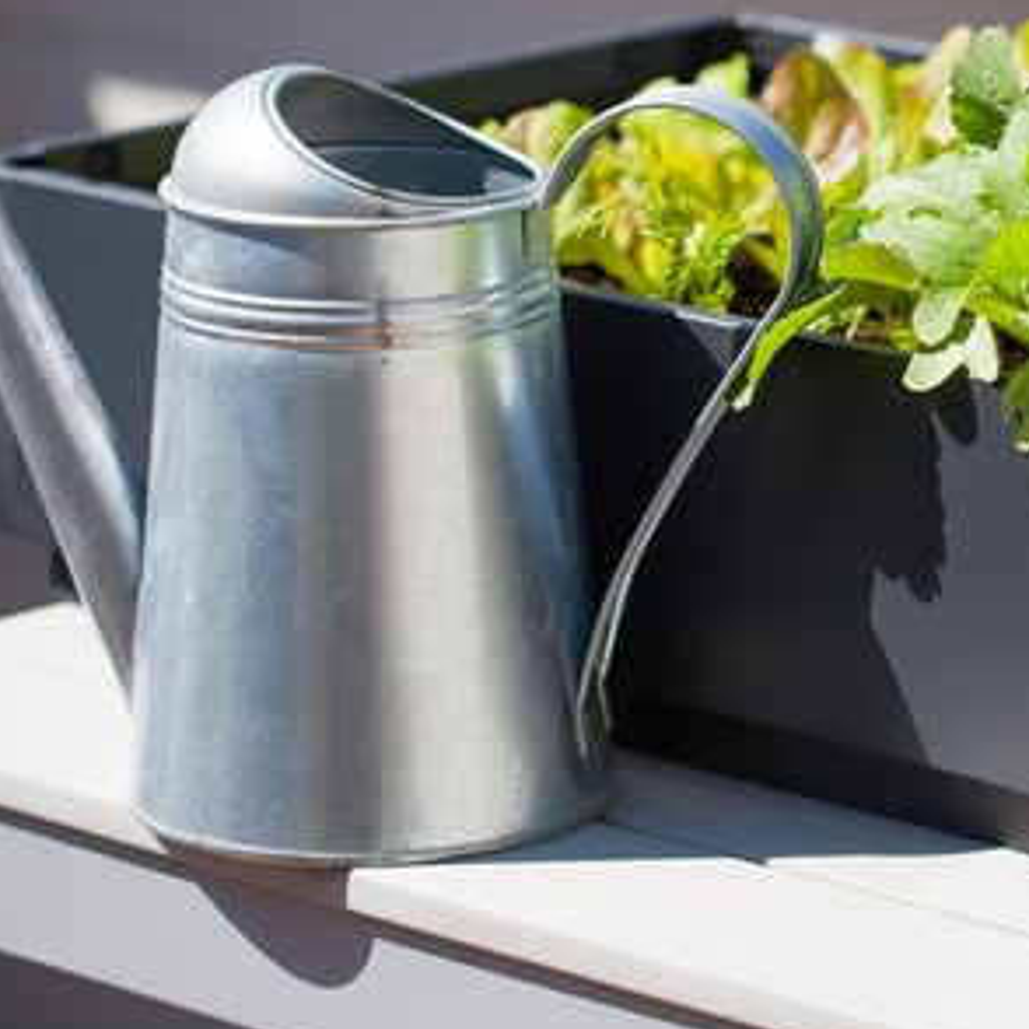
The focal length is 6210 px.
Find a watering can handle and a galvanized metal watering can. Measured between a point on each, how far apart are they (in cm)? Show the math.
Watering can handle: pixel (722, 397), depth ≈ 200.2 cm
Galvanized metal watering can: pixel (337, 470), depth ≈ 199.5 cm
Difference across the image ≈ 12.5 cm
Depth difference = 200.2 - 199.5 = 0.7 cm
Straight-line distance = √(difference across the image² + depth difference²) = √(12.5² + 0.7²) = 12.5 cm
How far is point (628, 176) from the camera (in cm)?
221.2
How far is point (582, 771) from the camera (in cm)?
206.0
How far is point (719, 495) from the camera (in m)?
2.07
